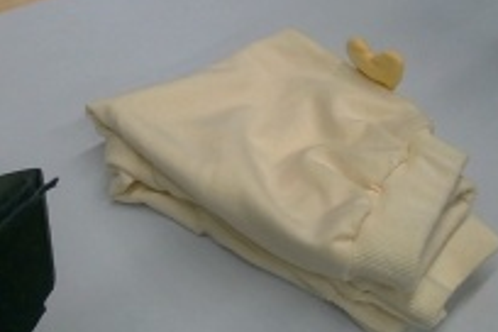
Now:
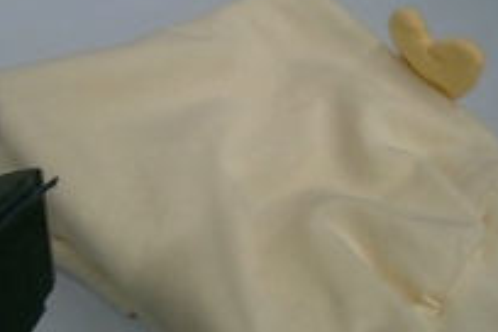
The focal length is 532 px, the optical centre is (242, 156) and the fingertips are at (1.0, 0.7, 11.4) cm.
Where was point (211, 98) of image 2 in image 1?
[237, 105]
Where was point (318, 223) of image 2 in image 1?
[309, 159]
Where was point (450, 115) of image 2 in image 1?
[388, 98]
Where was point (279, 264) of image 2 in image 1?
[289, 181]
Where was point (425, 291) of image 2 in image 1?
[372, 182]
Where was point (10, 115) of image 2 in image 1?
[124, 119]
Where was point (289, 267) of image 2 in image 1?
[294, 181]
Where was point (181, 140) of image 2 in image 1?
[224, 126]
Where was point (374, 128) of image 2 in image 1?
[341, 110]
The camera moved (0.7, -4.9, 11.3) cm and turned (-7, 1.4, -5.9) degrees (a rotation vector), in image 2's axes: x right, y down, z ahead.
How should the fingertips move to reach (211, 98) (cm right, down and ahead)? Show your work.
In image 1: (237, 105)
Lens distortion: small
Without the rotation = (237, 105) rotated by (7, -1.4, 5.9) degrees = (233, 37)
Shift in y = 37 - 98 = -61 px
Pixels from centre = 37 - 156 = -119 px
Depth = (focal length * move down - pixels from centre * move ahead) / shift = (532 * (-4.9) - (-119) * 11.3) / (-61) = (-2606.8 - (-1344.7)) / (-61) = -1262.1 / (-61) = 20.7 cm
Right of the camera = (x - centre x) * depth / focal length = (211 - 242) * 20.7 / 532 = -1.2 cm
Down from the camera = (y - centre y) * depth / focal length = (98 - 156) * 20.7 / 532 = -2.3 cm
From the fingertips = (right, down, depth) - fingertips = (-1.2, -2.3, 20.7) - (1.0, 0.7, 11.4) = (-2.2, -3.0, 9.3) cm
Between the fingers? no
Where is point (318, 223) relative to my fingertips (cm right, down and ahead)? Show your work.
In image 1: (309, 159)
Lens distortion: small
Without the rotation = (309, 159) rotated by (7, -1.4, 5.9) degrees = (299, 100)
Shift in y = 100 - 223 = -123 px
Pixels from centre = 100 - 156 = -56 px
Depth = (focal length * move down - pixels from centre * move ahead) / shift = (532 * (-4.9) - (-56) * 11.3) / (-123) = (-2606.8 - (-632.8)) / (-123) = -1974 / (-123) = 16.0 cm
Right of the camera = (x - centre x) * depth / focal length = (318 - 242) * 16.0 / 532 = 2.3 cm
Down from the camera = (y - centre y) * depth / focal length = (223 - 156) * 16.0 / 532 = 2.0 cm
From the fingertips = (right, down, depth) - fingertips = (2.3, 2.0, 16.0) - (1.0, 0.7, 11.4) = (1.3, 1.3, 4.6) cm
Between the fingers? no
